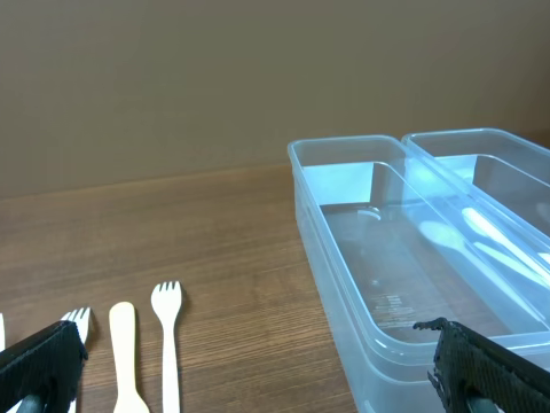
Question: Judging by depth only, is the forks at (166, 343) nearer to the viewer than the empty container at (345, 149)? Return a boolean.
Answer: true

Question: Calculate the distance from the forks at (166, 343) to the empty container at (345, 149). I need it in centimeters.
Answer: Close to 29.6 centimeters.

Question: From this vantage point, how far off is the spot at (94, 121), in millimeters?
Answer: 537 millimeters.

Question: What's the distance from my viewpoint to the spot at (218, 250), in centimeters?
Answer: About 42.6 centimeters from the camera.

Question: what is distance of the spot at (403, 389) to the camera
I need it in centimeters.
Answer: About 20.1 centimeters.

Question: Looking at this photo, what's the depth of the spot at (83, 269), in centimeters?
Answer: Close to 40.0 centimeters.

